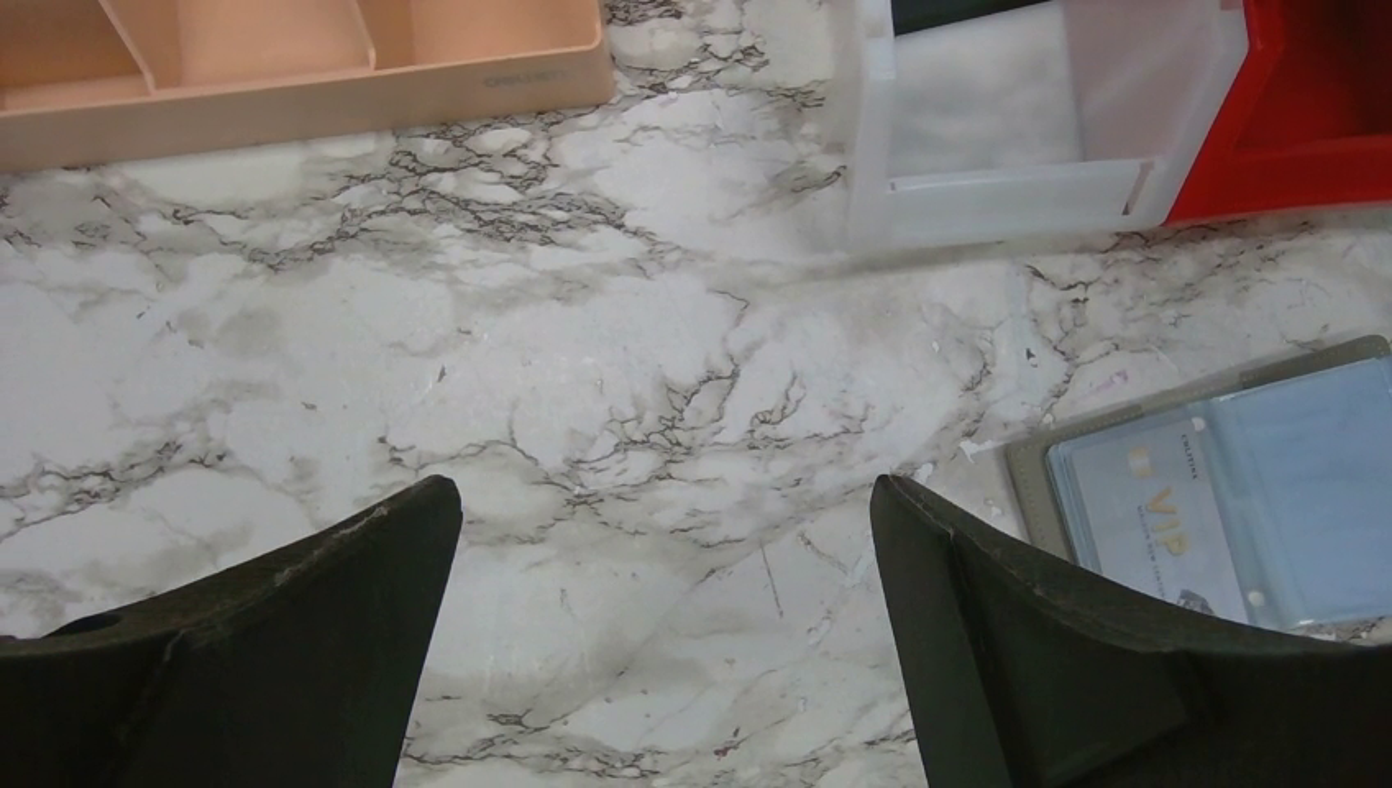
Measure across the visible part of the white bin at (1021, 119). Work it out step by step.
True span ≈ 13.4 cm
Edge pixels: (829, 125), (1210, 125)
Span in the image = 1210 - 829 = 381 px
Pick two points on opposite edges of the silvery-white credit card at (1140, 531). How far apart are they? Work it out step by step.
True span ≈ 6.0 cm
Edge pixels: (1075, 546), (1218, 514)
Span in the image = sqrt((1218 - 1075)^2 + (546 - 514)^2) = 147 px
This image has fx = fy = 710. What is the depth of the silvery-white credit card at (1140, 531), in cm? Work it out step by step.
Distance from the camera = focal length * true span / span in the image = 710 * 6.0 / 147 = 29.0 cm
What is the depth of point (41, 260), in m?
0.29
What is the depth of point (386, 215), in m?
0.29
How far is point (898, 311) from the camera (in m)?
0.29
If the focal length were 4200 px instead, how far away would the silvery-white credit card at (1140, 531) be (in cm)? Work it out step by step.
Distance from the camera = focal length * true span / span in the image = 4200 * 6.0 / 147 = 171.4 cm
